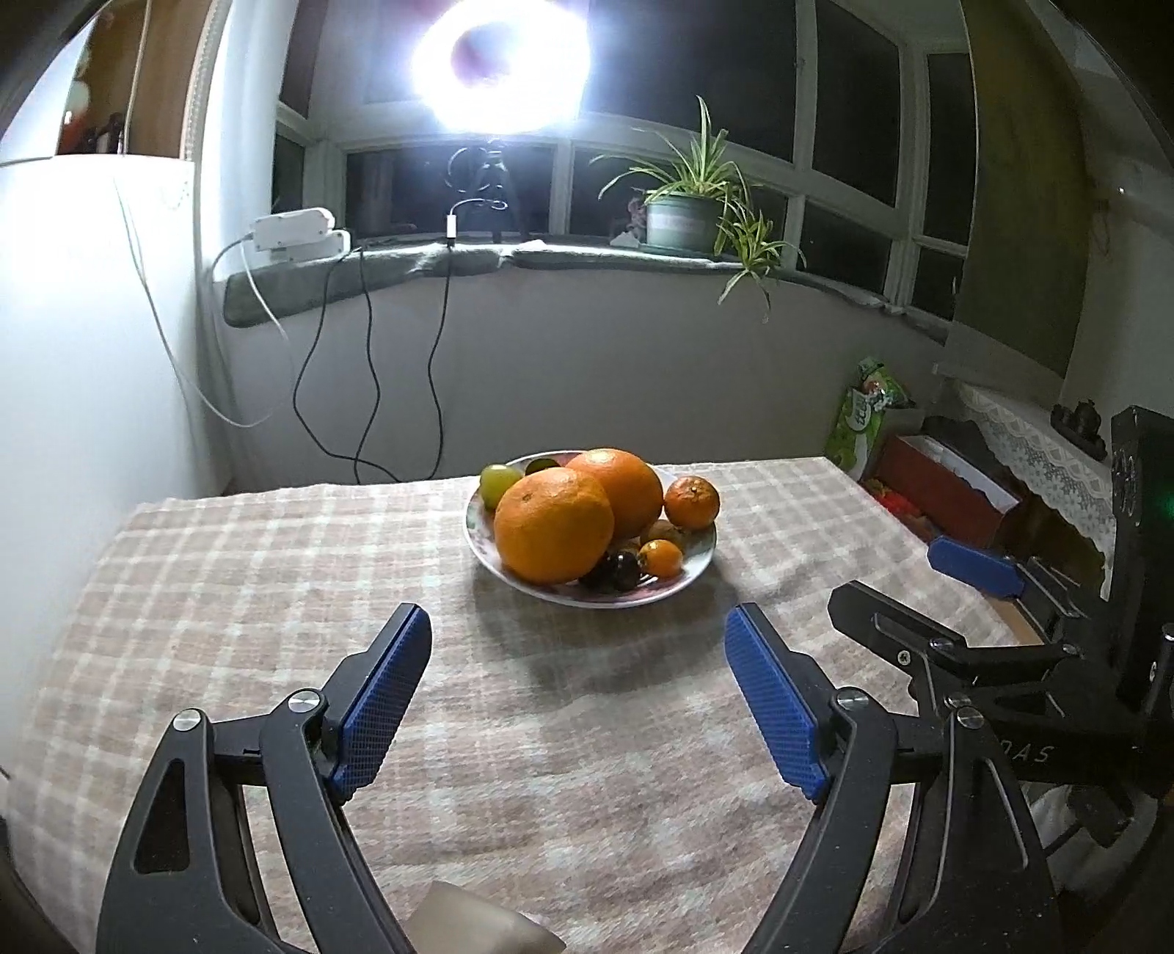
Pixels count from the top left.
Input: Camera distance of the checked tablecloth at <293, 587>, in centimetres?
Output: Approximately 26.6 centimetres.
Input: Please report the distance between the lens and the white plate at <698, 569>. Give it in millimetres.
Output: It's 274 millimetres away.
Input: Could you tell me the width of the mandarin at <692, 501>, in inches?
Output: Probably around 1.5 inches.
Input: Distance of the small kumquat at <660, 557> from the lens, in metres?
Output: Close to 0.271 metres.
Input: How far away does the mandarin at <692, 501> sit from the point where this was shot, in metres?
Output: Maybe 0.294 metres.
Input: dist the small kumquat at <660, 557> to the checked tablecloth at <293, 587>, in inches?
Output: roughly 9.9 inches
